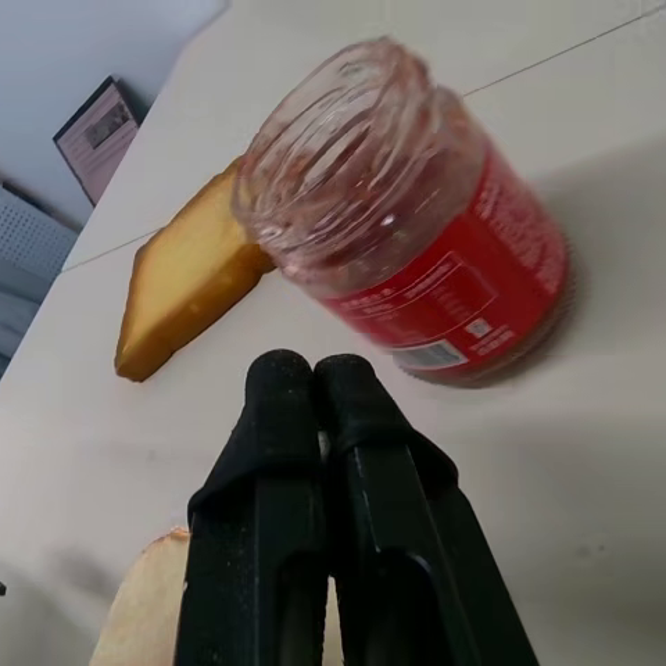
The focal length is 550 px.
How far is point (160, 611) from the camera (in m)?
0.187
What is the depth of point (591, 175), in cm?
16.0
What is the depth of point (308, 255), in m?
0.122
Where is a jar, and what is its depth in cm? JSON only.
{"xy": [378, 194], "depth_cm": 11.0}
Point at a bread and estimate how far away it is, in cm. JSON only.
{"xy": [199, 264], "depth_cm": 29.6}
